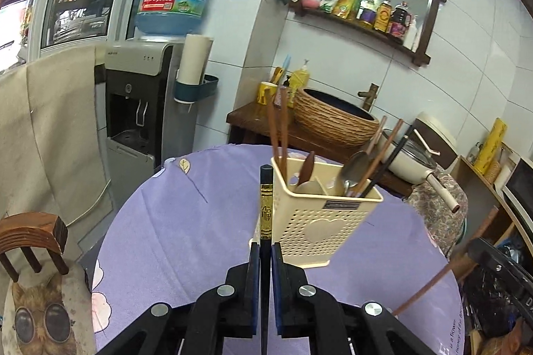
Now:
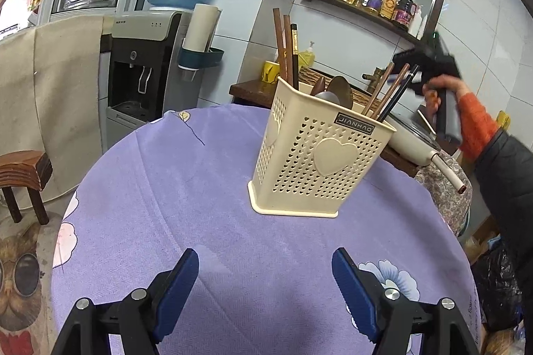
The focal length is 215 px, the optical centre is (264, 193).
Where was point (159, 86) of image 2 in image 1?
[156, 118]
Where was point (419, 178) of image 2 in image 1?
[414, 197]
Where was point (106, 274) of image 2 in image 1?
hidden
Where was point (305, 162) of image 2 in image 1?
[297, 236]
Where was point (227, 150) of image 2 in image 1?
[228, 205]
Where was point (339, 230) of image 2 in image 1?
[330, 277]
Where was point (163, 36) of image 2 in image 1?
[157, 71]
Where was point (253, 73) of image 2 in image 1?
[249, 95]
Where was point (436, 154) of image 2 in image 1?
[431, 173]
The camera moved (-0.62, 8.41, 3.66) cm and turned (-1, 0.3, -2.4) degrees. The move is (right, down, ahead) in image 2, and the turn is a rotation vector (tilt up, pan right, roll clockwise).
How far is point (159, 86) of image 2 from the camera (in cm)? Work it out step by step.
Same point in image 1: (156, 118)
Lens distortion: too large to triangulate
Depth by eye: about 59.1 cm
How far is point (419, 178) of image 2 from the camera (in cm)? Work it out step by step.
Same point in image 1: (414, 197)
Lens distortion: too large to triangulate
Depth by eye: about 69.1 cm
